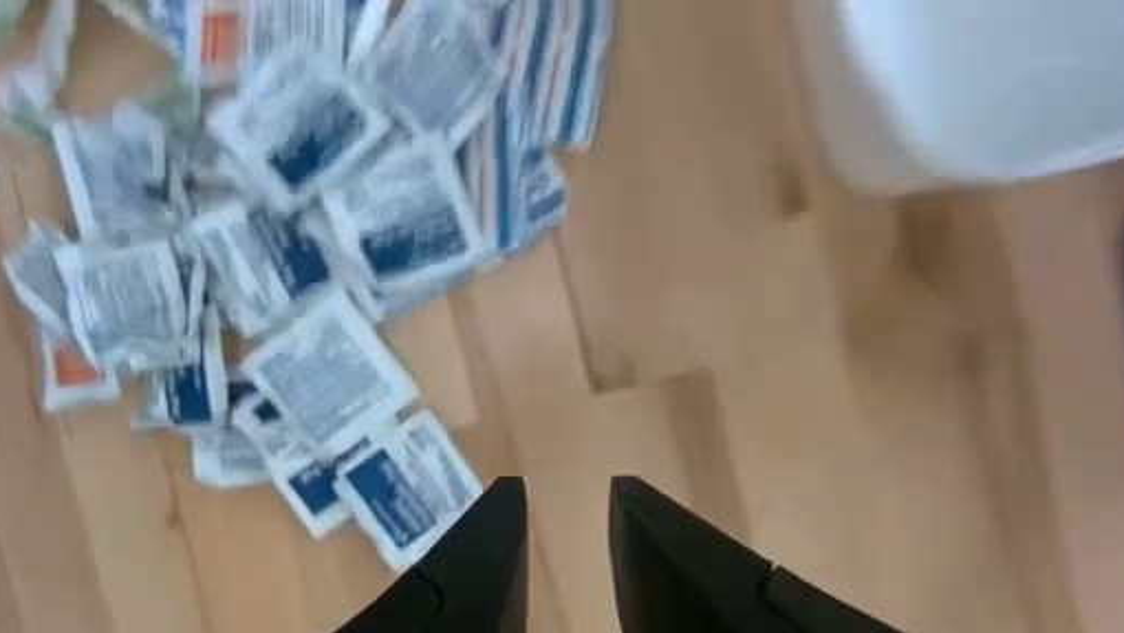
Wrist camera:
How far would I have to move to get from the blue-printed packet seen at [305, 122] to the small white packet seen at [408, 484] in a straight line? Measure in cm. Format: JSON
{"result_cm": 13.6}
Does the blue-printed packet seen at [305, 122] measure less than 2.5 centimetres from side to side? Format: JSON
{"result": false}
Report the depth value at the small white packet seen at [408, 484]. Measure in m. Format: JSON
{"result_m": 0.277}
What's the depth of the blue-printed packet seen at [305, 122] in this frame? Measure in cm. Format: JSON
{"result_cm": 25.6}
